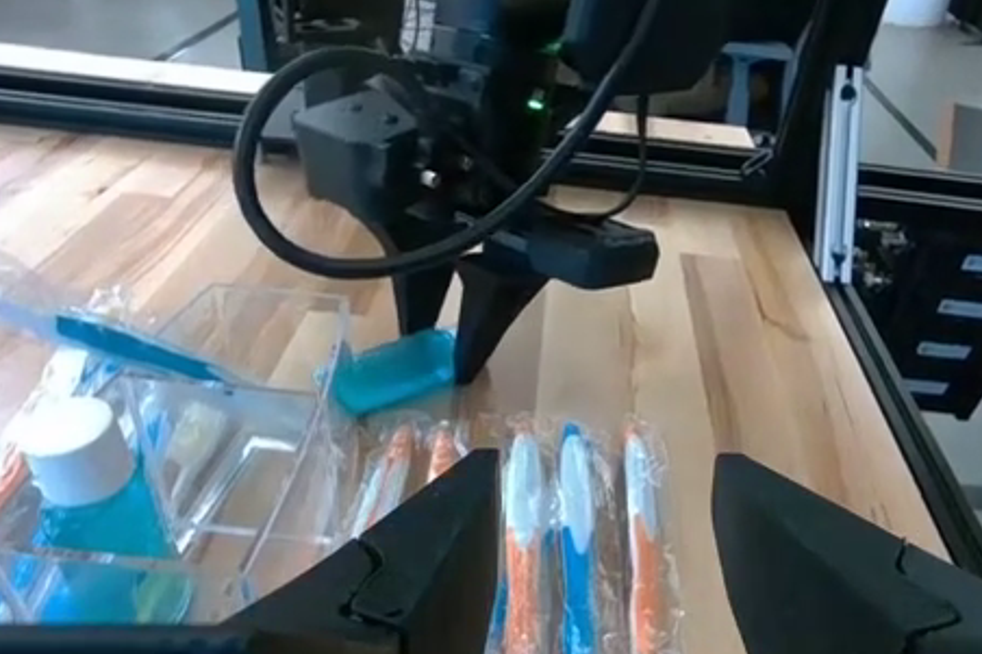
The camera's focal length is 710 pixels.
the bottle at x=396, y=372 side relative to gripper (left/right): left
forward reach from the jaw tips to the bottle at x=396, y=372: 8.6 in
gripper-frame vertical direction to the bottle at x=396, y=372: down
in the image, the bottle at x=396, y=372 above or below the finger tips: above
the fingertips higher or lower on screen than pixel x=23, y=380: lower
